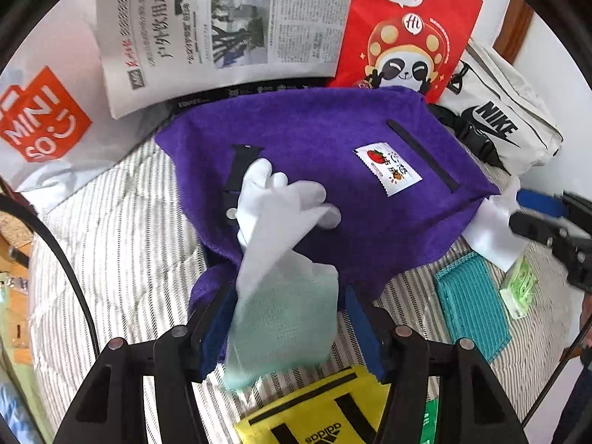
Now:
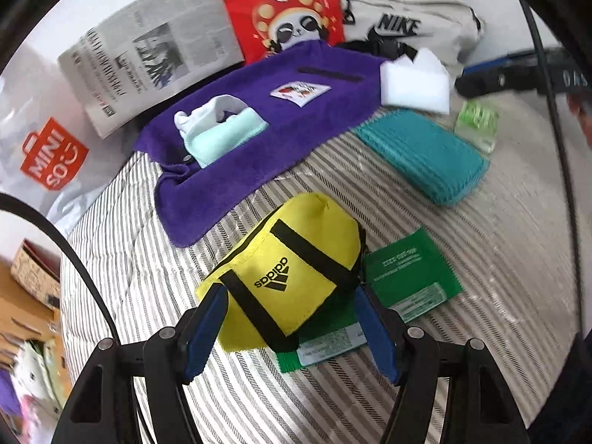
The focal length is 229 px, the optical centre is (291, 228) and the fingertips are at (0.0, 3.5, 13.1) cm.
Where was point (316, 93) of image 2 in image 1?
[407, 181]
